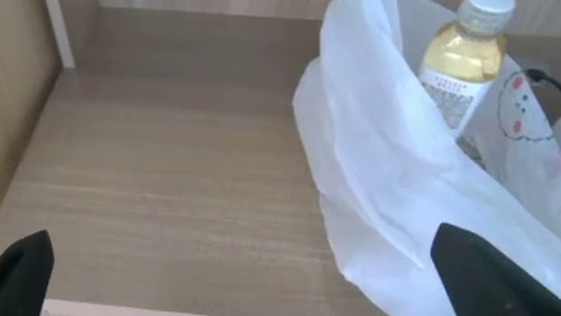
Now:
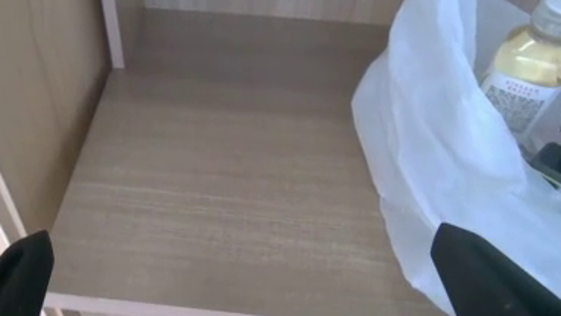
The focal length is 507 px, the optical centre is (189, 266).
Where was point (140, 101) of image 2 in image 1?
[88, 100]
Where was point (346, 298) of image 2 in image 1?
[279, 295]
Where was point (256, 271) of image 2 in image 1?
[191, 269]
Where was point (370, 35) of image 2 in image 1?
hidden
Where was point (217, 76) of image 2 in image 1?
[167, 75]
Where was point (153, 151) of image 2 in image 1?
[97, 150]
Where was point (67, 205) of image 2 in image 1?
[7, 205]
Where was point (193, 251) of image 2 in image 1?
[129, 249]
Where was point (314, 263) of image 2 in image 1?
[250, 261]
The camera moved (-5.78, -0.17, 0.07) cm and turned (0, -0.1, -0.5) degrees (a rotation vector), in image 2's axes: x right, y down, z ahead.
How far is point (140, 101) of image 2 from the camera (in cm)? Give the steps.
In image 1: (88, 100)
Lens distortion: small
With the camera's turn undone = (88, 100) rotated by (0, 0.1, 0.5) degrees = (90, 99)
Disparity in x = 90 − 140 = -50 px
Pixels from centre = 90 − 189 = -99 px
Depth = (focal length × move right − pixels from centre × move ahead) / disparity = (507 × (-5.78) − (-99) × 0.07) / (-50) = (-2930.46 − (-6.93)) / (-50) = -2923.53 / (-50) = 58.5 cm
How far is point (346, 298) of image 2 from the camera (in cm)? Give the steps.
In image 1: (279, 295)
Lens distortion: small
With the camera's turn undone = (279, 295) rotated by (0, 0.1, 0.5) degrees = (280, 296)
Disparity in x = 280 − 346 = -66 px
Pixels from centre = 280 − 189 = 91 px
Depth = (focal length × move right − pixels from centre × move ahead) / disparity = (507 × (-5.78) − 91 × 0.07) / (-66) = (-2930.46 − 6.37) / (-66) = -2936.83 / (-66) = 44.5 cm
